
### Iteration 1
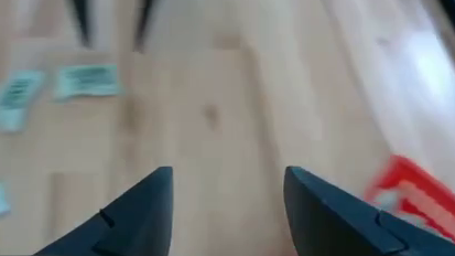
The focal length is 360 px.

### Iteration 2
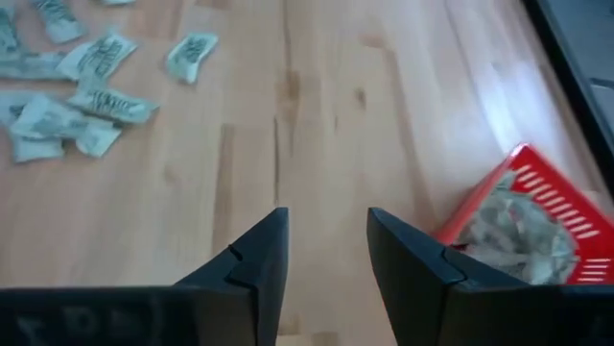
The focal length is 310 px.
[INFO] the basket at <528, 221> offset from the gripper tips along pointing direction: 113 millimetres
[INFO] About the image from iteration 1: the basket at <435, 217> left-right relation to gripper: right
